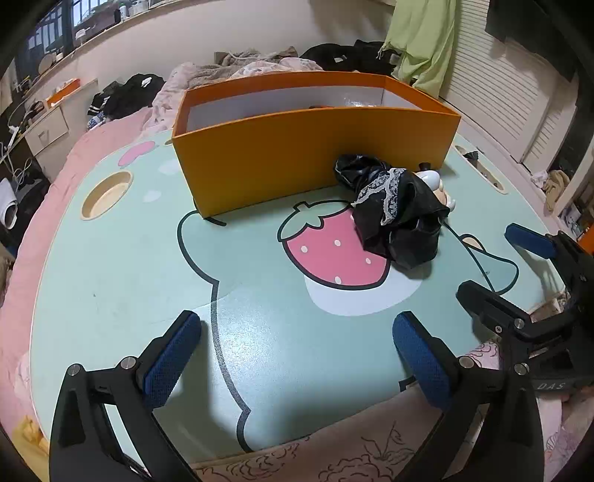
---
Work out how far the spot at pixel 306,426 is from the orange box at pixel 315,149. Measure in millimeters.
159 mm
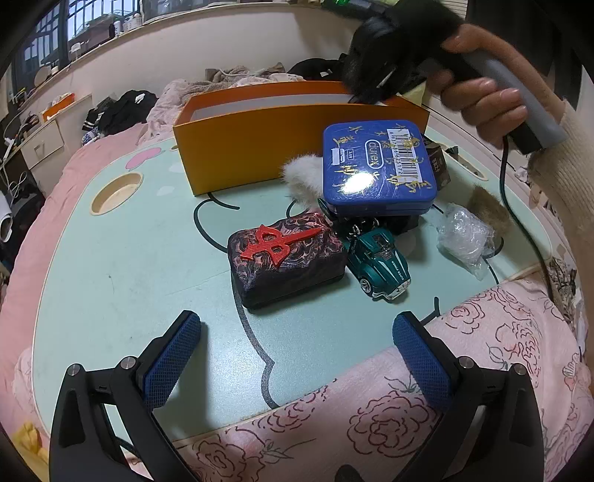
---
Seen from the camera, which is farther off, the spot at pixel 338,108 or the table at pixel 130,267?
the spot at pixel 338,108
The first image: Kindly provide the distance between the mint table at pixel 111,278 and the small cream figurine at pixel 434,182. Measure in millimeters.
242 mm
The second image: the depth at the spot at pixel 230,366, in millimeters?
108 mm
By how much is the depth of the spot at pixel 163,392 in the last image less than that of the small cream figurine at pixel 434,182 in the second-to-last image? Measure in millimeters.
70 mm
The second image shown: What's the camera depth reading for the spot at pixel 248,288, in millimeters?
113 mm
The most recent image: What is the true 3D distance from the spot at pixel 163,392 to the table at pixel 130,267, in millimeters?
101 mm
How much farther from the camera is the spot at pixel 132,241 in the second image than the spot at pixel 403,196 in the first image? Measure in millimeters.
33 mm
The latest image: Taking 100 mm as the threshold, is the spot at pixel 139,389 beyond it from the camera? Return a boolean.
false
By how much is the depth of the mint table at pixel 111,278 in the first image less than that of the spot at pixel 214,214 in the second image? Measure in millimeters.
54 mm
